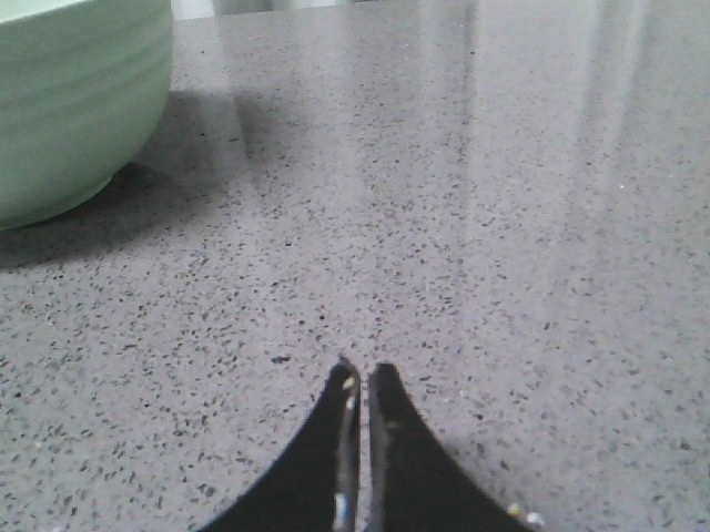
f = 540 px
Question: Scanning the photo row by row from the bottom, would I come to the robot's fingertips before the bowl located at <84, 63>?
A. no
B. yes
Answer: B

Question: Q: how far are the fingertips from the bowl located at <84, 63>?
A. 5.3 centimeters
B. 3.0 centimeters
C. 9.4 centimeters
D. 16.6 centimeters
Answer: D

